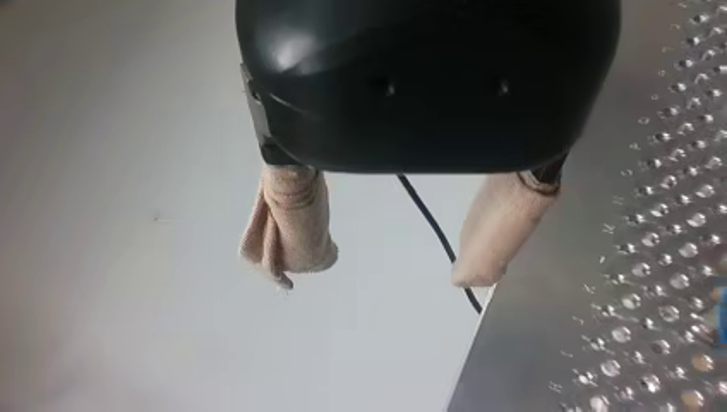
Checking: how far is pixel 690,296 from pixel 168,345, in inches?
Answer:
41.8 in
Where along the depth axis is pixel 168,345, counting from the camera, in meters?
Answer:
1.126 m
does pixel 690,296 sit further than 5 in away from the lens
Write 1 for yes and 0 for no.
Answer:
1
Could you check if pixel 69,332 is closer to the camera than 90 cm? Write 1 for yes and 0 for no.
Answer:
0
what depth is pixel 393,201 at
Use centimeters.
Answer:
112.9 cm
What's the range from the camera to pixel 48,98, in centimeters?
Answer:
155.4 cm
